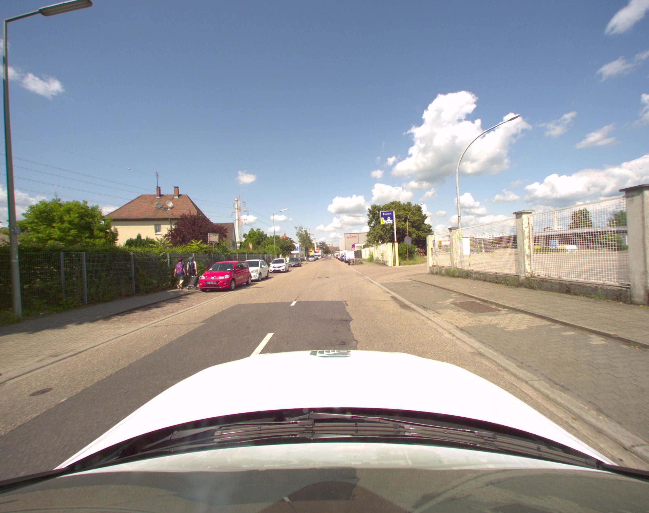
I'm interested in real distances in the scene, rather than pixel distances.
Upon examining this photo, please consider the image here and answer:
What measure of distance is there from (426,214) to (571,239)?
54460 millimetres

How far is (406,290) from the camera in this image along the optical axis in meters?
9.92

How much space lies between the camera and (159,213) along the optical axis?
33.1 meters

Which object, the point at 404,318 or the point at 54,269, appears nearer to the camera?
the point at 404,318

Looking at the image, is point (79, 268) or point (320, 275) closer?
point (79, 268)

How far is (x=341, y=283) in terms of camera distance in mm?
13601

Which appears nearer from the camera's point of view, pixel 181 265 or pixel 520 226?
pixel 520 226

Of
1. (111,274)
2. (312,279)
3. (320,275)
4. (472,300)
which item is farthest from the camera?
(320,275)

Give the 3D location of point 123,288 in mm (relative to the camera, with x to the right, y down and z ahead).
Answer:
(-8602, 1343, 10834)

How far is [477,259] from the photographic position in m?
10.6

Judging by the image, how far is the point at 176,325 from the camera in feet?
21.0

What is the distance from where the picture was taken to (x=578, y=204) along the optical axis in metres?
6.19

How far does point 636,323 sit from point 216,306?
9.96 m

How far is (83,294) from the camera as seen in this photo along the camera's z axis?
9211 millimetres

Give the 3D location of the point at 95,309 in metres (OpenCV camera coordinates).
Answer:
(-7.83, 1.78, 8.64)

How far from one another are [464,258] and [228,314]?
10.5 metres

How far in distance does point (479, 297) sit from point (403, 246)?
2384 centimetres

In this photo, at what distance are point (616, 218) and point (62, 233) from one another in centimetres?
3409

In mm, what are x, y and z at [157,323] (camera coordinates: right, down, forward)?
(-4500, 1786, 6791)

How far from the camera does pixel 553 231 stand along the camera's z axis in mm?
6939

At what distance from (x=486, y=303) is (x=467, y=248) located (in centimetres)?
741

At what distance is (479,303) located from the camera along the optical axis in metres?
6.80

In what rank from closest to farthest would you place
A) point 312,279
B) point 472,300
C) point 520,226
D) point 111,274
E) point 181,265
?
point 472,300 → point 520,226 → point 111,274 → point 181,265 → point 312,279
